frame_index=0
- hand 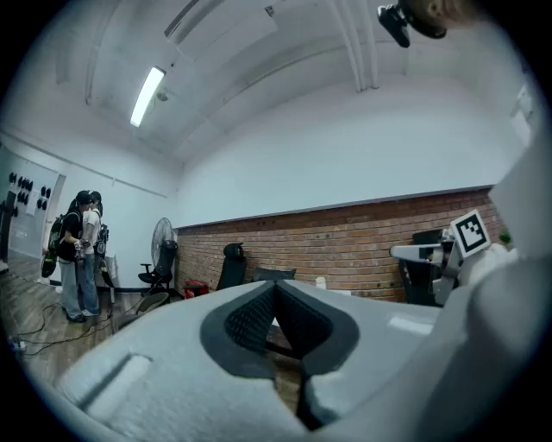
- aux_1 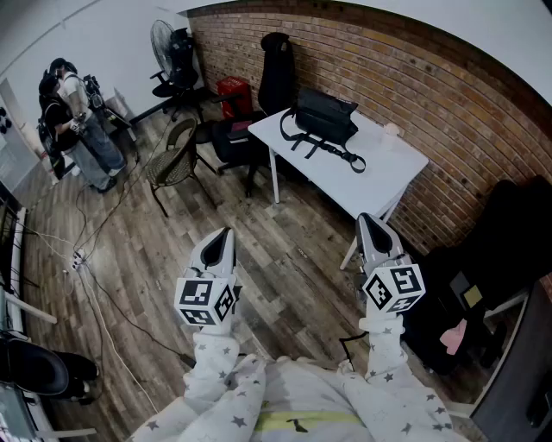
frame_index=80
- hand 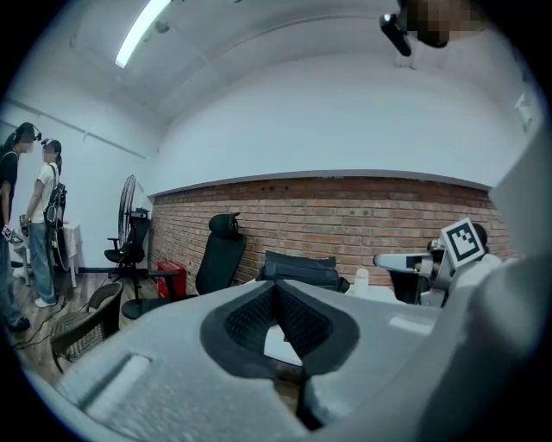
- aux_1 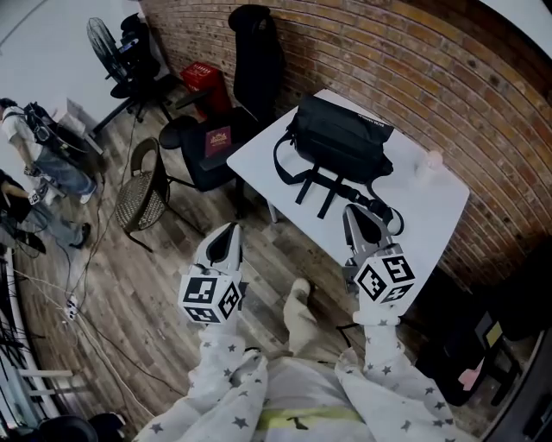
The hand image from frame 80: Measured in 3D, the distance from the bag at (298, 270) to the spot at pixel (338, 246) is 39.8 centimeters.
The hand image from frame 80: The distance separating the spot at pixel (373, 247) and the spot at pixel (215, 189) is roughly 139.1 centimeters.
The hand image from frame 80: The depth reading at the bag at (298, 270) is 49.1 centimeters.
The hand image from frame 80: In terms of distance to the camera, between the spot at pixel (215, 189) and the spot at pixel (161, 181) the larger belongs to the spot at pixel (161, 181).
